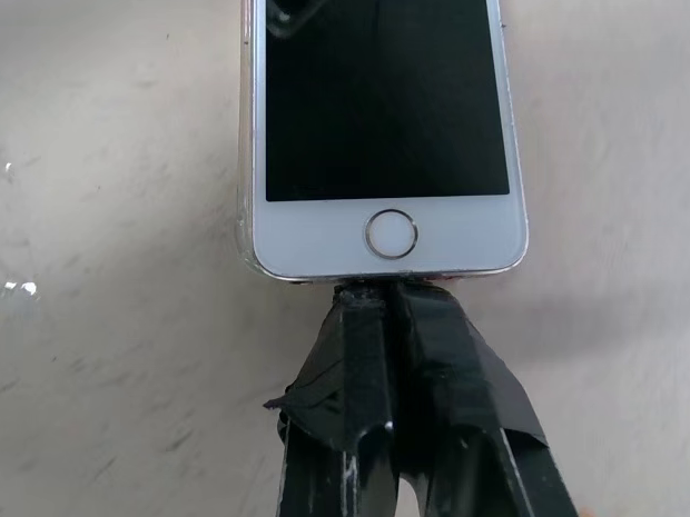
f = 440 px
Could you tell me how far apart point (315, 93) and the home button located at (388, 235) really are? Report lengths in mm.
33
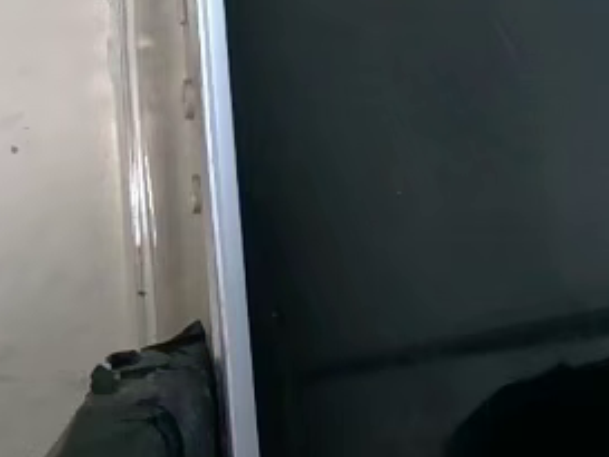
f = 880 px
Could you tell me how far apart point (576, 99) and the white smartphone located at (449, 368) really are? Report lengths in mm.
36
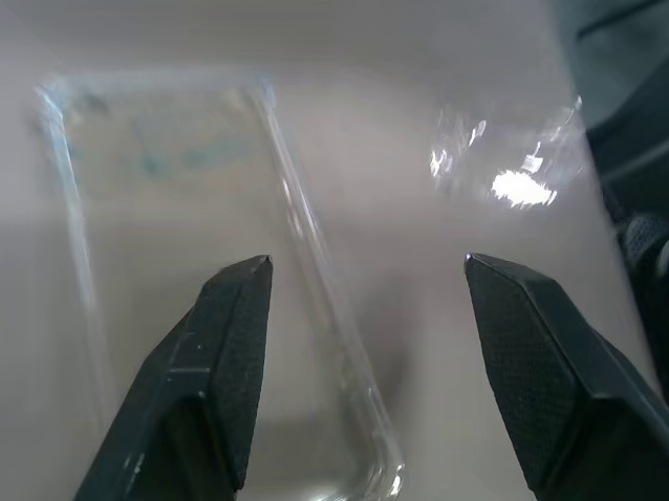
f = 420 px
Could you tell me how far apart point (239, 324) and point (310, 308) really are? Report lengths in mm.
41
